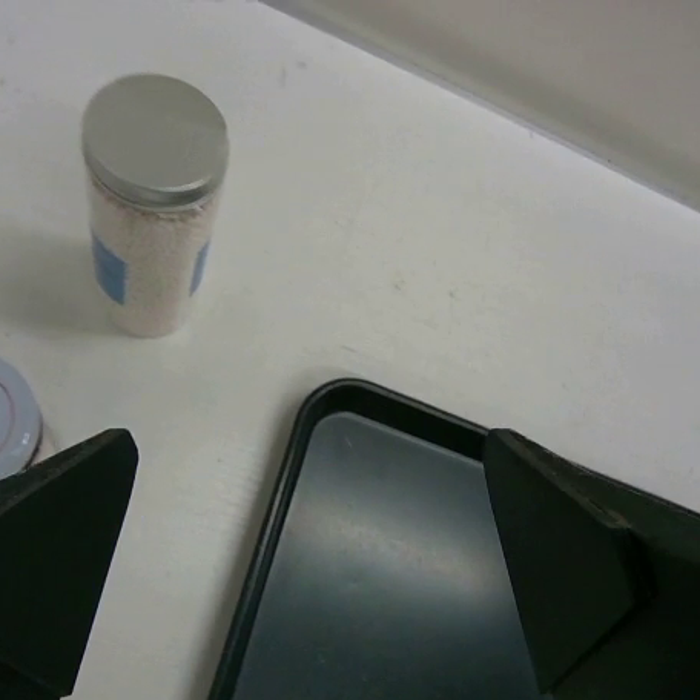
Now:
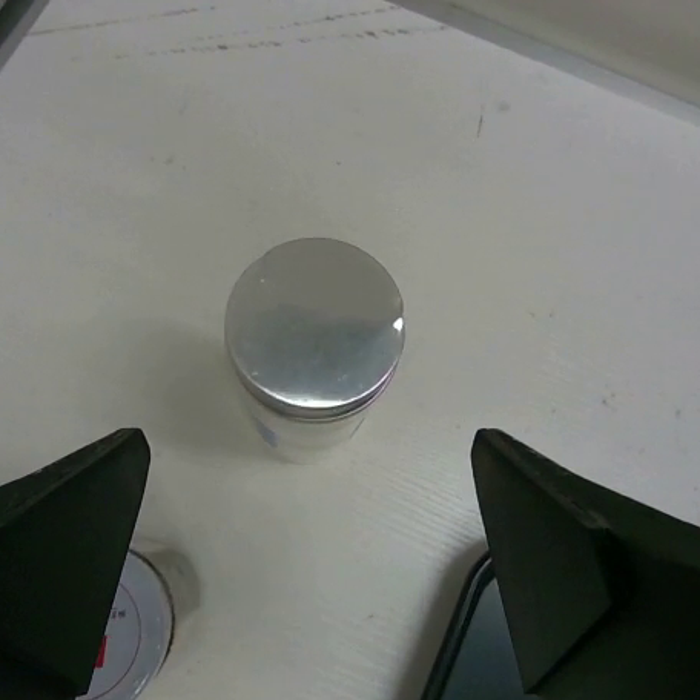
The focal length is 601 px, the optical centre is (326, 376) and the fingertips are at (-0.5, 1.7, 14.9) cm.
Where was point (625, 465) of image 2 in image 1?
[416, 334]
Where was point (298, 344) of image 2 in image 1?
[141, 143]
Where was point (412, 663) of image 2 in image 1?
[254, 505]
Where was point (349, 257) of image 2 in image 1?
[180, 85]
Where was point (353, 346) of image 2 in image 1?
[187, 147]
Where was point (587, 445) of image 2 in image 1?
[386, 319]
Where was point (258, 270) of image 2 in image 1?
[106, 90]
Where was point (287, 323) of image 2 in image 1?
[131, 128]
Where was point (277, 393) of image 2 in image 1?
[122, 175]
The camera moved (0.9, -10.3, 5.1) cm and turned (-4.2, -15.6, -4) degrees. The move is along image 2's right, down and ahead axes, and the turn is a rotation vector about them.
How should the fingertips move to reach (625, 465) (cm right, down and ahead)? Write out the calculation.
In image 1: (416, 334)
Lens distortion: small
With the camera's turn undone = (416, 334) rotated by (4.2, 15.6, 4) degrees = (601, 297)
Parallax in y = 297 - 465 = -168 px
Pixels from centre = 297 - 376 = -79 px
Depth = (focal length * move down - pixels from centre * move ahead) / parallax = (601 * (-10.3) - (-79) * 5.1) / (-168) = (-6190.3 - (-402.9)) / (-168) = -5787.4 / (-168) = 34.4 cm
Right of the camera: about 17.3 cm
Down from the camera: about 5.2 cm
From the fingertips = (right, down, depth) - fingertips = (17.3, 5.2, 34.4) - (-0.5, 1.7, 14.9) = (17.8, 3.5, 19.5) cm
Would the fingertips close on that exact spot? no
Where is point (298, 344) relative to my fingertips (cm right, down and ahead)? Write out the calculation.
In image 1: (141, 143)
Lens distortion: small
With the camera's turn undone = (141, 143) rotated by (4.2, 15.6, 4) degrees = (325, 95)
Parallax in y = 95 - 344 = -249 px
Pixels from centre = 95 - 376 = -281 px
Depth = (focal length * move down - pixels from centre * move ahead) / parallax = (601 * (-10.3) - (-281) * 5.1) / (-249) = (-6190.3 - (-1433.1)) / (-249) = -4757.2 / (-249) = 19.1 cm
Right of the camera = (x - centre x) * depth / focal length = (298 - 326) * 19.1 / 601 = -0.9 cm
Down from the camera = (y - centre y) * depth / focal length = (344 - 376) * 19.1 / 601 = -1.0 cm
From the fingertips = (right, down, depth) - fingertips = (-0.9, -1.0, 19.1) - (-0.5, 1.7, 14.9) = (-0.4, -2.7, 4.2) cm
Would the fingertips close on that exact spot? no
